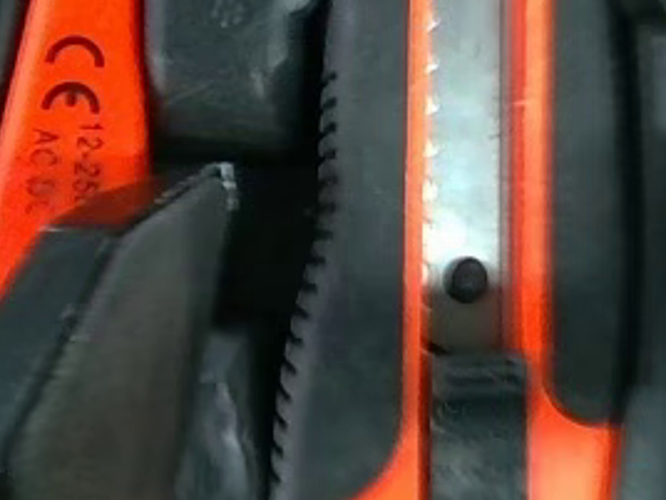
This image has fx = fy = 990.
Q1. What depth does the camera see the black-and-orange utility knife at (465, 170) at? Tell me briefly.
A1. Close to 110mm.

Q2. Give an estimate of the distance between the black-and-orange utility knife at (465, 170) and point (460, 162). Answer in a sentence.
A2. It comes to 1mm.

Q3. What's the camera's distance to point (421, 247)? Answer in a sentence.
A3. The depth is 107mm.

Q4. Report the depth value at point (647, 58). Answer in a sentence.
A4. The depth is 109mm.

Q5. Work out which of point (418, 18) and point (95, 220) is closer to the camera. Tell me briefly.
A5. Point (95, 220), by the look of it.

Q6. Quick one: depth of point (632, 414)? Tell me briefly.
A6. Roughly 111mm from the viewpoint.

